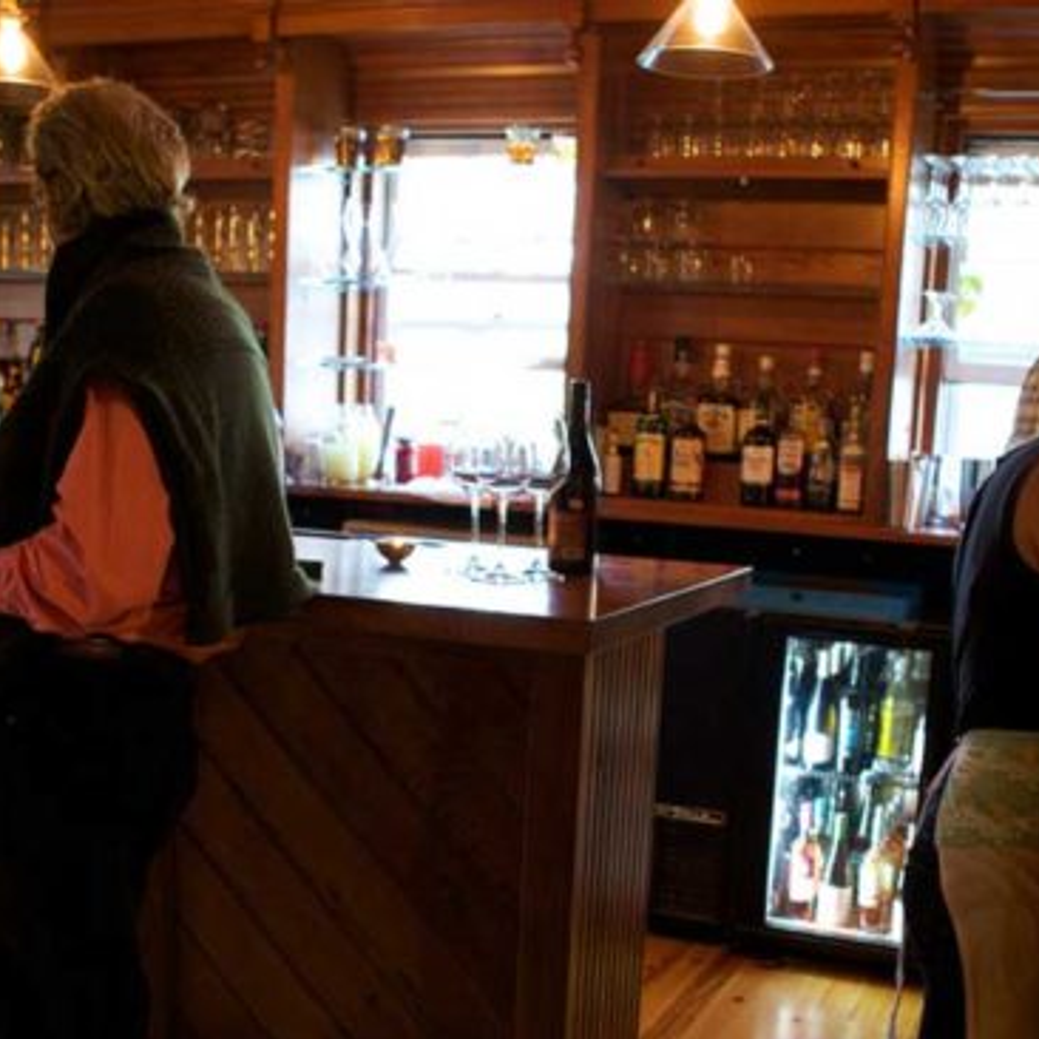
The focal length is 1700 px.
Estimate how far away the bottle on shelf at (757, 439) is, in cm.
448.8
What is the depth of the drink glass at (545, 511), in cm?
273.4
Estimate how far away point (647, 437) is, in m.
4.539
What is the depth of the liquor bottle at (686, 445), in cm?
452.0
